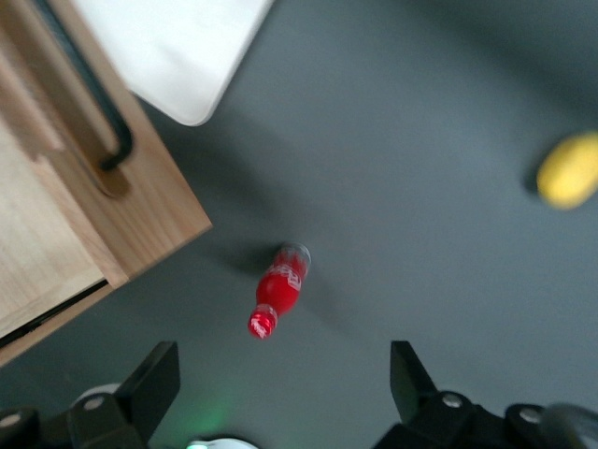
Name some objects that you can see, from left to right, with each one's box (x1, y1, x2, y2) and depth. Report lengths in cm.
- wooden drawer: [0, 0, 210, 338], 23.4 cm
- white plastic tray: [75, 0, 274, 125], 48.8 cm
- red soda bottle: [248, 243, 311, 339], 42.8 cm
- yellow lemon: [536, 132, 598, 210], 42.0 cm

